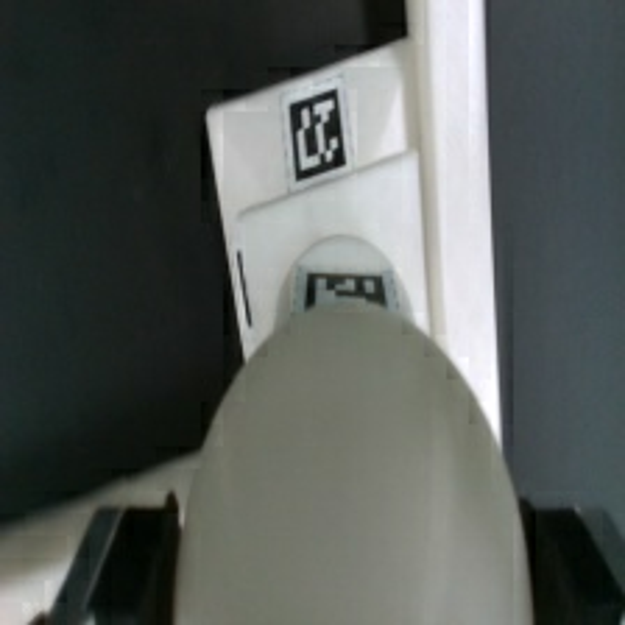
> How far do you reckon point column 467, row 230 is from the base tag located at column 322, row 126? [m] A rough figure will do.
0.06m
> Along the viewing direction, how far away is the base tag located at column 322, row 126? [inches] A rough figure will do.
7in
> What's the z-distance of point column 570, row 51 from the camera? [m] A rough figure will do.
0.19m
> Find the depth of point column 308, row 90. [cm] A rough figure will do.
18cm
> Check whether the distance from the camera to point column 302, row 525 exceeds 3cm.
yes
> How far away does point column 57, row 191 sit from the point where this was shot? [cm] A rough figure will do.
19cm
